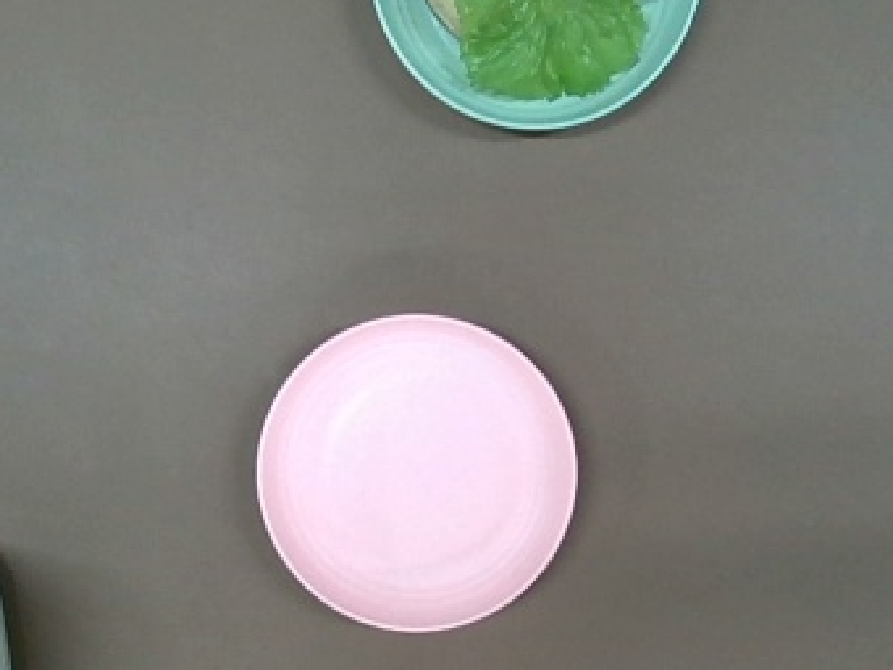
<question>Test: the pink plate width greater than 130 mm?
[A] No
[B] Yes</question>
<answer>B</answer>
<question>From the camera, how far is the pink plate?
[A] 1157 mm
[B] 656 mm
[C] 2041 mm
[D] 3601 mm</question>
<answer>B</answer>
